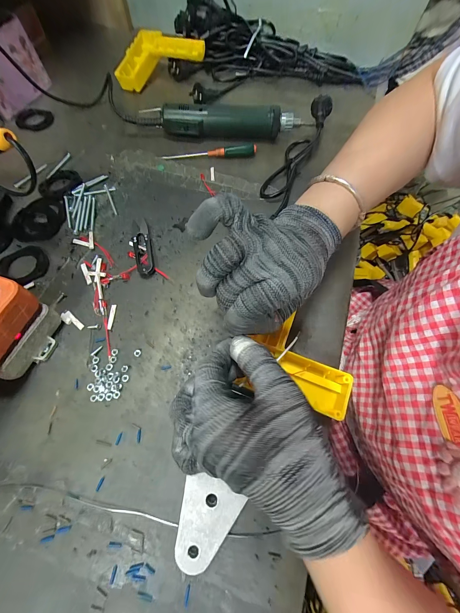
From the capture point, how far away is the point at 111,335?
10.83 inches

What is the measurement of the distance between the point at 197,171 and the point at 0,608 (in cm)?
49.4

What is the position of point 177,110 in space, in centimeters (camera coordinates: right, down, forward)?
(-8.2, -30.6, 39.1)

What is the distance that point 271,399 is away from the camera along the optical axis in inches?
5.92

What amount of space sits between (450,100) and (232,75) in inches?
16.64

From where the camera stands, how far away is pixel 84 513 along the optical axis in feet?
0.697

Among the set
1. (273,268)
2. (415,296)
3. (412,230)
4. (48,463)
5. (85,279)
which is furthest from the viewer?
(412,230)

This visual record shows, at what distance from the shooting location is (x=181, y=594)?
0.636ft

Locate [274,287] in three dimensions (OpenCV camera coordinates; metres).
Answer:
(0.031, -0.013, 0.172)

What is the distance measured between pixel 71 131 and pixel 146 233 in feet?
0.857

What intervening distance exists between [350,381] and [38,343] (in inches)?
12.02

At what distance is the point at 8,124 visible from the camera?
1.401ft

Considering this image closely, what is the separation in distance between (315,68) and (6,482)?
2.545 ft

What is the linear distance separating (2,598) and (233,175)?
19.69 inches

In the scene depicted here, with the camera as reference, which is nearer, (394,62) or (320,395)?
(320,395)

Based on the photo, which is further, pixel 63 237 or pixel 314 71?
pixel 314 71

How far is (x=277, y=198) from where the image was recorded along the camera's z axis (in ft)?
1.172

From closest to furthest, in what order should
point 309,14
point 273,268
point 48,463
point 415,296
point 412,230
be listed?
point 273,268, point 415,296, point 48,463, point 309,14, point 412,230

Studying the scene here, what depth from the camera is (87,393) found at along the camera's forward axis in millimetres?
251

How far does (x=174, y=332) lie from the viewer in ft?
0.916

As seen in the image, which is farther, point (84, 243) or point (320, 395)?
point (84, 243)

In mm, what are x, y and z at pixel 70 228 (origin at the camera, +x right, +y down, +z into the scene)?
(-214, -105, 336)

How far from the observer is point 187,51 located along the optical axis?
1.497 feet
